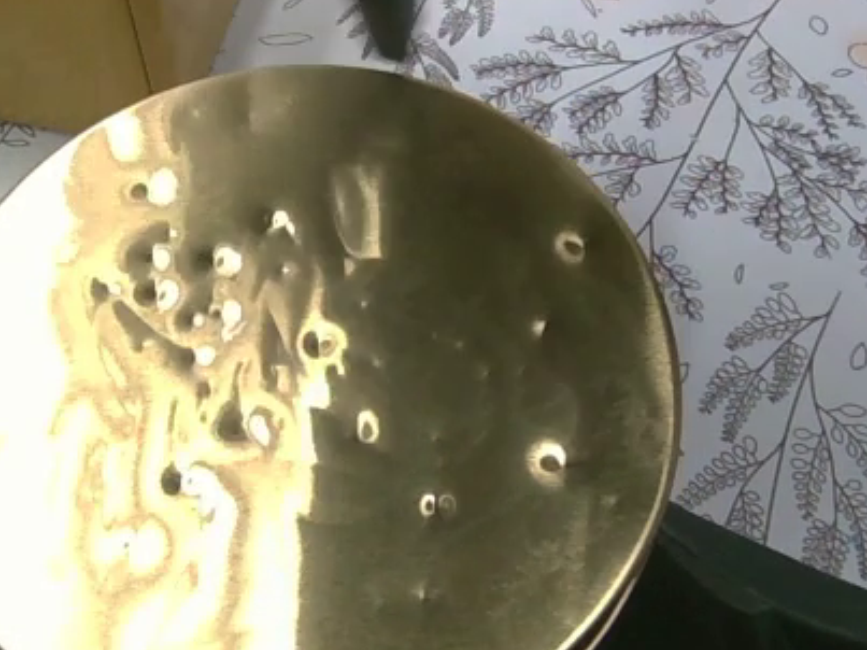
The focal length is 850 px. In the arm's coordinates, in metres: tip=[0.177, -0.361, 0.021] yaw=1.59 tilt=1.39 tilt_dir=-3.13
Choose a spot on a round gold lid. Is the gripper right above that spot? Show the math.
Round gold lid: at (295, 397)
Spot straight below the gripper: (310, 458)
Offset right in the picture ≈ -0.001 m
Offset up in the picture ≈ -0.019 m (as if seen from straight overhead; perspective puts the point's pixel above the landing spot)
Picture right, in the arm's axes = (cos(yaw), sin(yaw)) = (cos(1.59), sin(1.59)) = (-0.019, 1.000)
Picture up, in the arm's axes = (-sin(yaw), cos(yaw)) = (-1.000, -0.019)
Move = offset right * picture right + offset up * picture up = -0.001 * (-0.019, 1.000) + (-0.019) * (-1.000, -0.019) = (0.019, -0.001) m
New position = tip + move = (0.177, -0.361) + (0.019, -0.001) = (0.196, -0.362) m
Distance to move = sqrt(0.019^2 + (-0.001)^2) = 0.019 m
Lined up (within 0.02 m)? 0.019 < 0.02, so yes
